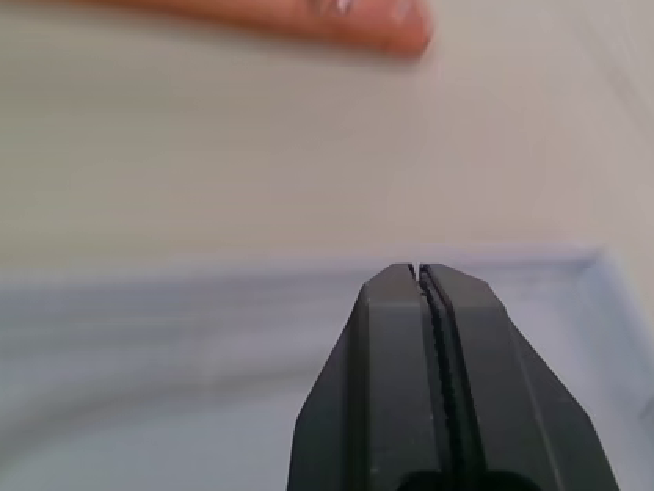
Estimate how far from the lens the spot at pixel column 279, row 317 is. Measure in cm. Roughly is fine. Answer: 13
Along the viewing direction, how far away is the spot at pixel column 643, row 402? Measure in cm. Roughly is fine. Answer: 15
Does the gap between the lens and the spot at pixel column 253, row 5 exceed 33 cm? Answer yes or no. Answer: no
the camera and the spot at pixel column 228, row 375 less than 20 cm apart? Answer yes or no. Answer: yes
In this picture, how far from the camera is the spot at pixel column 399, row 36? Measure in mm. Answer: 195
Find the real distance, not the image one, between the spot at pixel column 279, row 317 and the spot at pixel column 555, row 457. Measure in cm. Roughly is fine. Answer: 8
